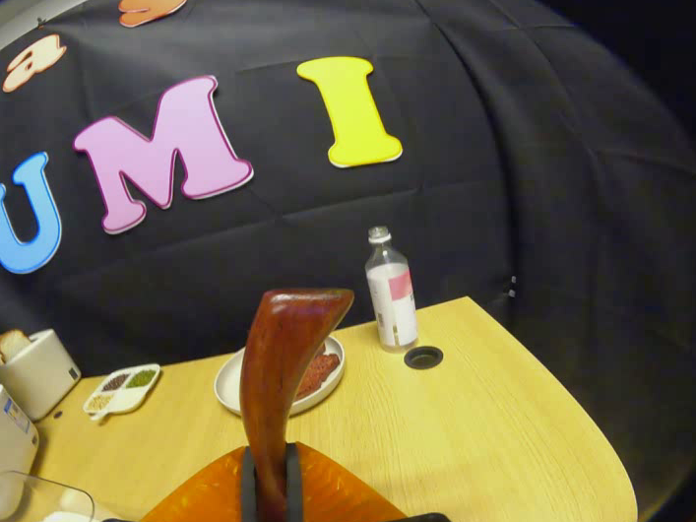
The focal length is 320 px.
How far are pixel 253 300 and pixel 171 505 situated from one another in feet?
1.96

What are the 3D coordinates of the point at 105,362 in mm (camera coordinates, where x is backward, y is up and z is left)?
(-600, -292, 627)

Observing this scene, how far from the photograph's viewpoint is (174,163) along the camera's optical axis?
534mm

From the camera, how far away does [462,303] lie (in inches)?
20.61

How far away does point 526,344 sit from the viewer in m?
0.71

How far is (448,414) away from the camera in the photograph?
0.950ft

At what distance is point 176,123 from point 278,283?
441 millimetres

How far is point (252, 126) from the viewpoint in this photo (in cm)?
54.7

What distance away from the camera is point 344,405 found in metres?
0.35

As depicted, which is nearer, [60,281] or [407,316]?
[407,316]

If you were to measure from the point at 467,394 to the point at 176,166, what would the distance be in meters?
0.65

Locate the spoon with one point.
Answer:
(277, 377)

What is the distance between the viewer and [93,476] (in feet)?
0.70

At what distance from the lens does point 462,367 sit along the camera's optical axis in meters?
0.36

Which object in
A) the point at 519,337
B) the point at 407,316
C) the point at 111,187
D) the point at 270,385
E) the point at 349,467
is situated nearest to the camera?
the point at 270,385

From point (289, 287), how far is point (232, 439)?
384mm

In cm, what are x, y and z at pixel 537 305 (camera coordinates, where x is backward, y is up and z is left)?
(-66.8, -9.8, -48.0)

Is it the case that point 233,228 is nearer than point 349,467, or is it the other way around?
point 349,467
